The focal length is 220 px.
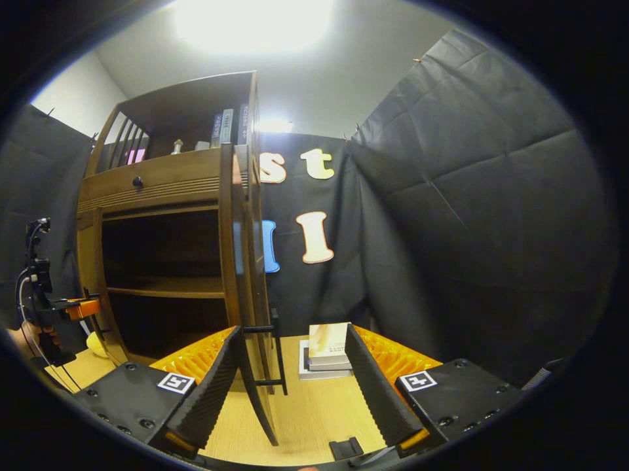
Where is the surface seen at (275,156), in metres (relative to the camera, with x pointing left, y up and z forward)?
(0.234, 0.564, 1.220)

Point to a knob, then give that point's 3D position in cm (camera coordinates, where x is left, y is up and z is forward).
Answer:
(137,182), at (40.9, 14.9, 35.0)

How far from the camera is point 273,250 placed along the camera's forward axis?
1.056 m

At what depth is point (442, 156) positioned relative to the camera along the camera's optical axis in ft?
1.803

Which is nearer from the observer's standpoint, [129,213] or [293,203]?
[129,213]

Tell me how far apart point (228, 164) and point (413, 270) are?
0.836 metres

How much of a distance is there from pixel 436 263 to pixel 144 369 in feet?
2.544

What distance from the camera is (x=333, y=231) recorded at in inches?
45.60

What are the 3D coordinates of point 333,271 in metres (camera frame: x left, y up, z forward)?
(-0.103, -0.219, 1.121)

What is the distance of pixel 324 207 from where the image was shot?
1185mm

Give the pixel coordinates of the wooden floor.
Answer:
(318,412)

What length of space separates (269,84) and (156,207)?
5.735ft

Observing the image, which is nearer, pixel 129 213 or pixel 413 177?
pixel 129 213

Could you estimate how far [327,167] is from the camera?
50.98 inches

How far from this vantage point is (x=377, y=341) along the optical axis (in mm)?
112

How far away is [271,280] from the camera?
1020 millimetres

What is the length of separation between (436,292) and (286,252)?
738 mm

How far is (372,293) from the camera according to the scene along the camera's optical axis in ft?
3.382

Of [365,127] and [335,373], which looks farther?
[365,127]
